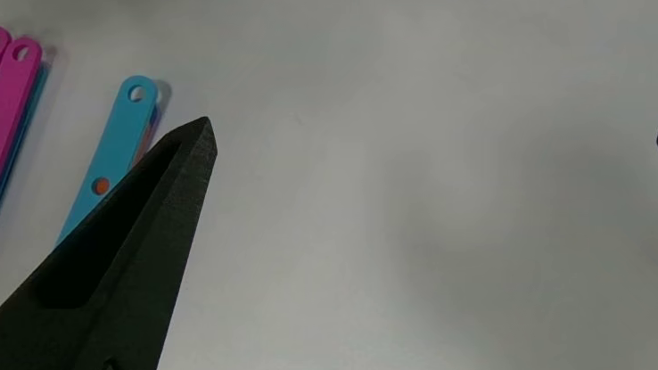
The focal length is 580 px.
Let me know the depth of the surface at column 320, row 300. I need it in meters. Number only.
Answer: 0.274
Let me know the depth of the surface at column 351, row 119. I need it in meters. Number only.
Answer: 0.294
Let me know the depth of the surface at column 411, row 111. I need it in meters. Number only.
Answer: 0.290
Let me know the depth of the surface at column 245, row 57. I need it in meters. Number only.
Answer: 0.315
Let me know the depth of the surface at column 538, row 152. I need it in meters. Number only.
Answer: 0.272
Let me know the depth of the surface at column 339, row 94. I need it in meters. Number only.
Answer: 0.299
